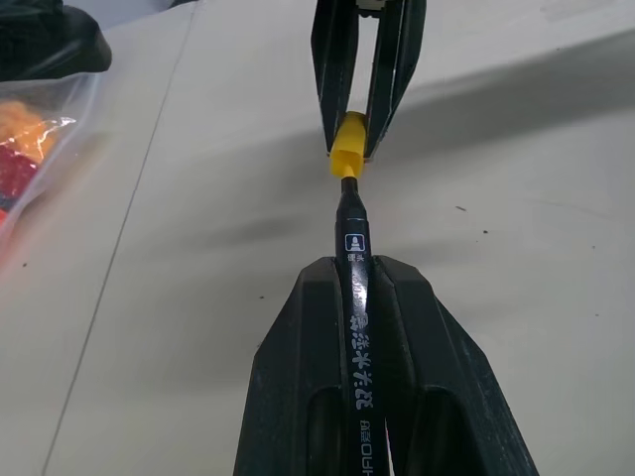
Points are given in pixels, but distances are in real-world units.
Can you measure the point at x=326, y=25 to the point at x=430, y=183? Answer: 4.4 in
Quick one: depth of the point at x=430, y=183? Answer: 8.6 in
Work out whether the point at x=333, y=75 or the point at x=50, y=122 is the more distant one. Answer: The point at x=50, y=122
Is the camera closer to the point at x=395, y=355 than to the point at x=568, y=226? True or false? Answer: True
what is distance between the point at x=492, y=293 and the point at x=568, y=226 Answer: 2.0 in
